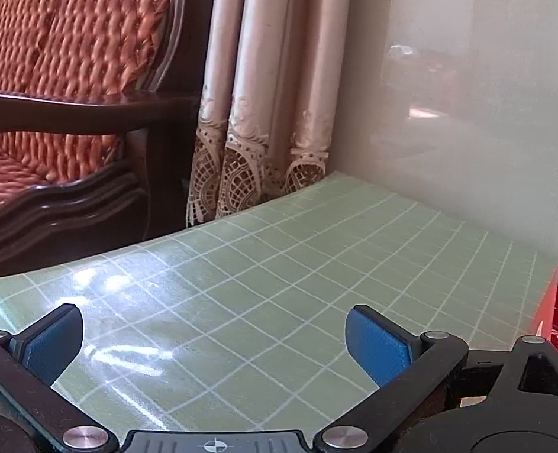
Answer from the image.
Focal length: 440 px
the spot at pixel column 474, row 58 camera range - 56.2 cm
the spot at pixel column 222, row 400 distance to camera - 23.2 cm
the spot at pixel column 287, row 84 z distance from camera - 65.2 cm
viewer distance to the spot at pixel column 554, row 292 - 29.1 cm
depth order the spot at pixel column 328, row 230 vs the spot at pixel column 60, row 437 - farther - the spot at pixel column 328, row 230
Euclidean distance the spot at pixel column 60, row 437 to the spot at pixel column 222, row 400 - 18.6 cm
